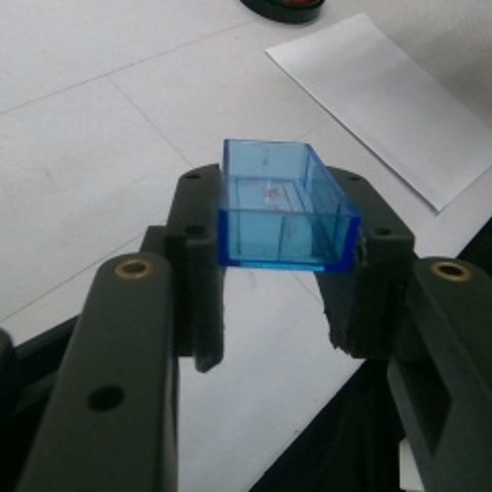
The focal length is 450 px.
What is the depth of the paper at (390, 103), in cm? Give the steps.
True size: about 14.7 cm
Edges: (314, 33), (475, 180)
Size in pixels = sqrt((475 - 314)^2 + (180 - 33)^2) = 218 px
Distance from the camera = focal length * true size / size in pixels = 450 * 14.7 / 218 = 30.3 cm
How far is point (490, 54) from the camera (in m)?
0.361
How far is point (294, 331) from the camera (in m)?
0.198
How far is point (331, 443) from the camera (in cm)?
18.2
